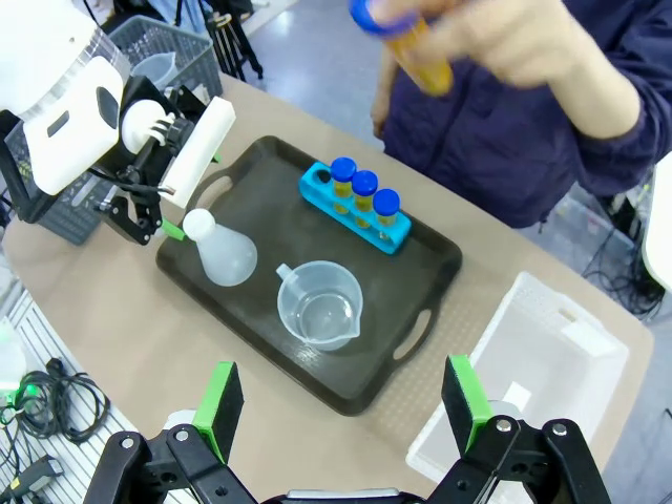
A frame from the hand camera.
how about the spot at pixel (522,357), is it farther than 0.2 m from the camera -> Yes.
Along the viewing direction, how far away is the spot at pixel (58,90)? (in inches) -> 7.2 in.
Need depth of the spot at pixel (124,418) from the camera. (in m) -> 0.618 m.
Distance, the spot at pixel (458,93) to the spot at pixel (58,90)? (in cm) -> 50.1 cm.
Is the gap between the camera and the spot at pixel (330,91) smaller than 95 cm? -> No.
